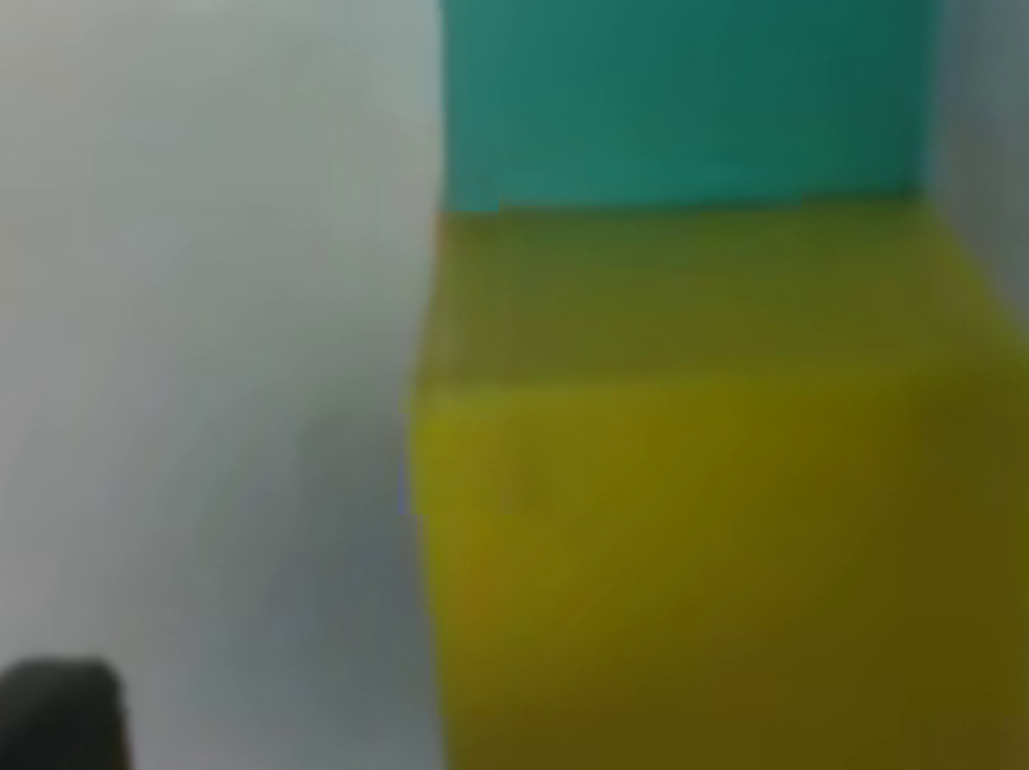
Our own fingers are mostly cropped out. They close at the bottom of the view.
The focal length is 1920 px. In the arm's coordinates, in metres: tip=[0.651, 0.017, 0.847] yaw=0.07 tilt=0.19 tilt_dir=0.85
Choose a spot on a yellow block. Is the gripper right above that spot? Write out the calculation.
Yellow block: pixel (733, 575)
Spot straight below the gripper: (714, 656)
Gap right in the picture: about 0.001 m
Gap up in the picture: about 0.005 m
Picture right, in the arm's axes = (cos(yaw), sin(yaw)) = (cos(0.07), sin(0.07)) = (0.998, 0.070)
Picture up, in the arm's axes = (-sin(yaw), cos(yaw)) = (-0.070, 0.998)
Move = gap right * picture right + gap up * picture up = 0.001 * (0.998, 0.070) + 0.005 * (-0.070, 0.998) = (0.001, 0.005) m
Goal = tip + move = (0.651, 0.017) + (0.001, 0.005) = (0.652, 0.022) m
Distance to move = sqrt(0.001^2 + 0.005^2) = 0.005 m
Lined up (within 0.02 m)? 0.005 < 0.02, so yes
